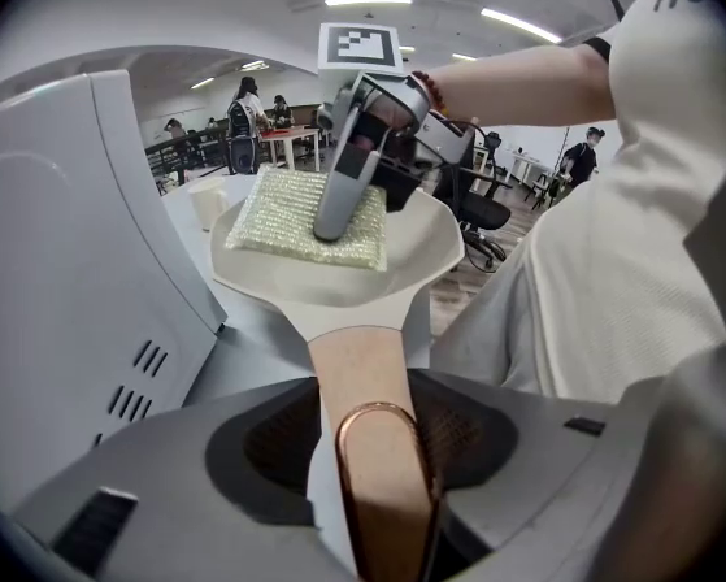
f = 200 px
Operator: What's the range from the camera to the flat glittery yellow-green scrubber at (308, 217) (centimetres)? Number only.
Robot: 15.4
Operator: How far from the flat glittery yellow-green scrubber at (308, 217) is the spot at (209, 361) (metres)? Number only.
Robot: 0.182
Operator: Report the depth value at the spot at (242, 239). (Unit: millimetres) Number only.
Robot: 138
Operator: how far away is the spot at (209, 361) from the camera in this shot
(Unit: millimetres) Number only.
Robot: 171
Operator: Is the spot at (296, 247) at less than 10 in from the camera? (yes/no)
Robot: yes
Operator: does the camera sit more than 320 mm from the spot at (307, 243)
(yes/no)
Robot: no
